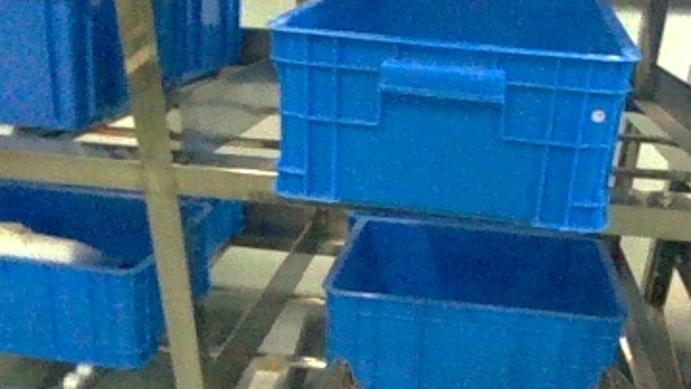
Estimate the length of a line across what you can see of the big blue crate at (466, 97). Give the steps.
Physical size ≈ 29.6 cm
Edges: (279, 75), (619, 116)
Size in pixels = √((619 − 279)² + (116 − 75)²) = 342 px
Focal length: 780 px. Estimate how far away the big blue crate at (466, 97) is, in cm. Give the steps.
Depth = focal length × physical size / size in pixels = 780 × 29.6 / 342 = 67.5 cm
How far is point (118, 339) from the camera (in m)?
1.139
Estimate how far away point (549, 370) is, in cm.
107.1
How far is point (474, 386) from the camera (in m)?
1.103
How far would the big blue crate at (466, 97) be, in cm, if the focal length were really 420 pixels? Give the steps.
Depth = focal length × physical size / size in pixels = 420 × 29.6 / 342 = 36.4 cm
